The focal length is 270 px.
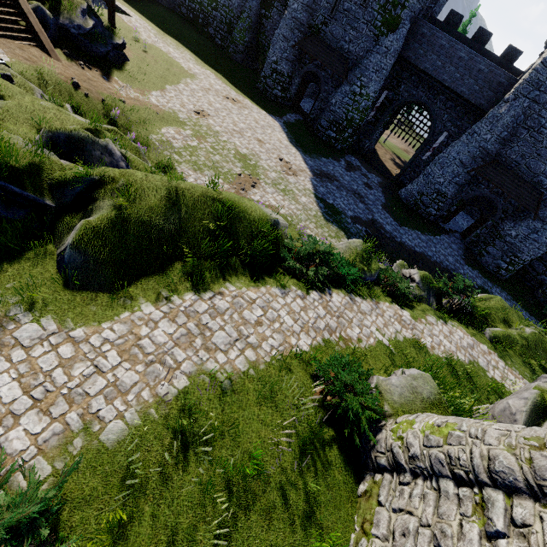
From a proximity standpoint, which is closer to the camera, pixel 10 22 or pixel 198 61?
pixel 10 22

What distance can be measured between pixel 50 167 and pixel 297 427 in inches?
359

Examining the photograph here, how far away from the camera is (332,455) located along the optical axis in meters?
6.24

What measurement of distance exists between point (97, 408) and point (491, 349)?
51.4 ft

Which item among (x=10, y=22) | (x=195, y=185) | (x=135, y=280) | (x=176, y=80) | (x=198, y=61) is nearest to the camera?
(x=135, y=280)

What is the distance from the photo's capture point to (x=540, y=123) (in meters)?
19.9

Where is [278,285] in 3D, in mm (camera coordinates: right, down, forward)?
(157, 415, 9156)

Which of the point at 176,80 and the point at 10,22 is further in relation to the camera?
the point at 176,80

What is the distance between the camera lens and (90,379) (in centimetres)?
543

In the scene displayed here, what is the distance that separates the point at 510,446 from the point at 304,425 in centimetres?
377

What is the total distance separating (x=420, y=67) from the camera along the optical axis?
2422cm

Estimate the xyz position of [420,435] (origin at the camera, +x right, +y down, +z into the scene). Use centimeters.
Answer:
(314, 344, 582)

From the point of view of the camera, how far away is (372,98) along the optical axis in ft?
82.8

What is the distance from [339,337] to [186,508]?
19.9ft

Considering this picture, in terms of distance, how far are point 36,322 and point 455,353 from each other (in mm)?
14091

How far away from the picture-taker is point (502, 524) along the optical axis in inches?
158

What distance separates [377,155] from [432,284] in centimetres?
2468

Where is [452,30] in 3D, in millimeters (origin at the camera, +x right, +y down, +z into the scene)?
(16111, -21879, 24609)

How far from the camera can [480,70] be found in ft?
73.0

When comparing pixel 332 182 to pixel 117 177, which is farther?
pixel 332 182

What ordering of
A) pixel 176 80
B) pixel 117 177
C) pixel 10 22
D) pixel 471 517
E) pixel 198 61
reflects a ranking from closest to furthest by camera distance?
pixel 471 517 < pixel 117 177 < pixel 10 22 < pixel 176 80 < pixel 198 61

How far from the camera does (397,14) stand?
21484 millimetres

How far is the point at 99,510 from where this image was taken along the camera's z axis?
171 inches
